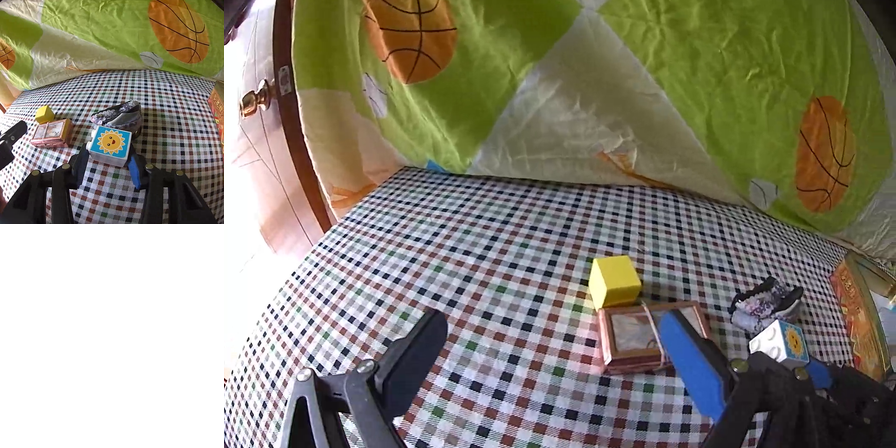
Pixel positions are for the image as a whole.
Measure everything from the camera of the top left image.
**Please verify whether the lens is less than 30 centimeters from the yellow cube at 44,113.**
yes

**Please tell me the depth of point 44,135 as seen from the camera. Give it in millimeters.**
135 millimeters

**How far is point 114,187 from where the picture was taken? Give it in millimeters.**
95 millimeters

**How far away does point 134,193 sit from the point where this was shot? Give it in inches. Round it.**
3 inches

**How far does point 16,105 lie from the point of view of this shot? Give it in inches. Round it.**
11 inches

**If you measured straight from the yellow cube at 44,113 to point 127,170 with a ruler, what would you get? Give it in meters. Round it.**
0.15 meters

